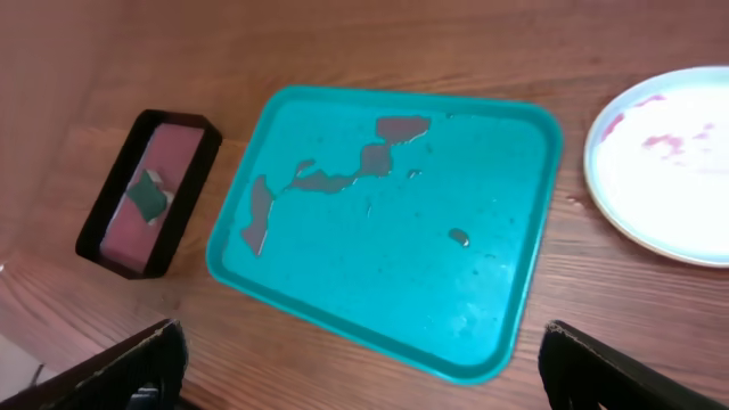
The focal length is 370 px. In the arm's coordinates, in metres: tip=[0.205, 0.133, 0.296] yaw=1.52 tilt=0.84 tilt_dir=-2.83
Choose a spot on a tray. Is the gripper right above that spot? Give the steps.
Tray: at (395, 180)
Spot straight below the gripper: (477, 334)
Gap right in the picture ≈ -0.080 m
Gap up in the picture ≈ 0.178 m
Picture right, in the arm's axes = (cos(yaw), sin(yaw)) = (cos(1.52), sin(1.52)) = (0.051, 0.999)
Picture up, in the arm's axes = (-sin(yaw), cos(yaw)) = (-0.999, 0.051)
Move = gap right × picture right + gap up × picture up = -0.080 × (0.051, 0.999) + 0.178 × (-0.999, 0.051) = (-0.182, -0.071) m
Target = tip + move = (0.205, 0.133) + (-0.182, -0.071) = (0.023, 0.062) m
Length of the move = √((-0.182)² + (-0.071)²) = 0.195 m
Lined up (within 0.02 m)? 0.195 ≥ 0.02, so no
